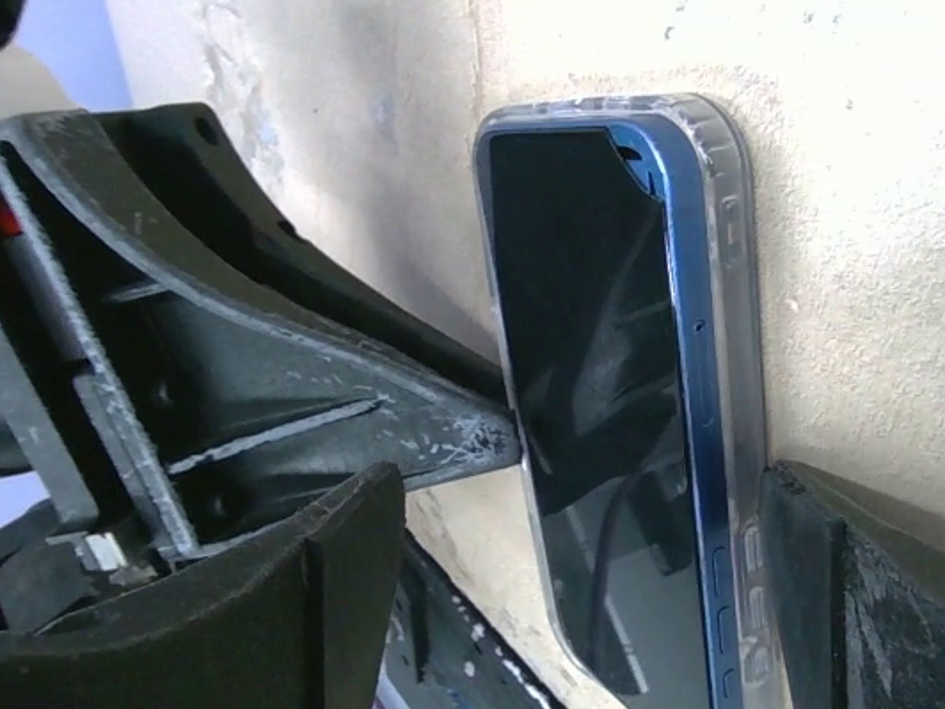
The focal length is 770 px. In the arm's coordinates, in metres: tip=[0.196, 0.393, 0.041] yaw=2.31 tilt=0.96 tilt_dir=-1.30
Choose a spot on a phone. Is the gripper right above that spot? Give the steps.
Phone: at (615, 191)
Spot straight below the gripper: (633, 453)
Error right in the picture: about -0.007 m
Error up in the picture: about 0.052 m
Picture right, in the arm's axes = (cos(yaw), sin(yaw)) = (cos(2.31), sin(2.31)) = (-0.674, 0.739)
Picture up, in the arm's axes = (-sin(yaw), cos(yaw)) = (-0.739, -0.674)
Move = error right * picture right + error up * picture up = -0.007 * (-0.674, 0.739) + 0.052 * (-0.739, -0.674) = (-0.034, -0.040) m
Goal = tip + move = (0.196, 0.393) + (-0.034, -0.040) = (0.162, 0.353) m
Length of the move = sqrt((-0.034)^2 + (-0.040)^2) = 0.052 m
Lined up (within 0.02 m)? 0.052 >= 0.02, so no
